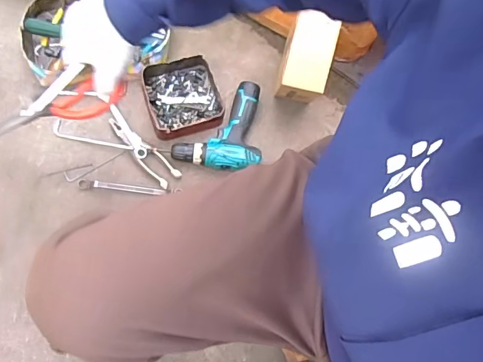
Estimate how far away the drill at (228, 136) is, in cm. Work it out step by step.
Edge pixels: (170, 152), (261, 152)
Actual size parallel to the image plane ≈ 19.6 cm
Size in the image = 261 - 170 = 91 px
Focal length ≈ 420 px
Depth = focal length · actual size / size in the image = 420 · 19.6 / 91 = 90.5 cm
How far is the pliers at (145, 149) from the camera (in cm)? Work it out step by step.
Edge pixels: (110, 108), (179, 179)
Actual size parallel to the image plane ≈ 21.4 cm
Size in the image = √((179 - 110)² + (179 - 108)²) = 99 px
Depth = focal length · actual size / size in the image = 420 · 21.4 / 99 = 90.8 cm
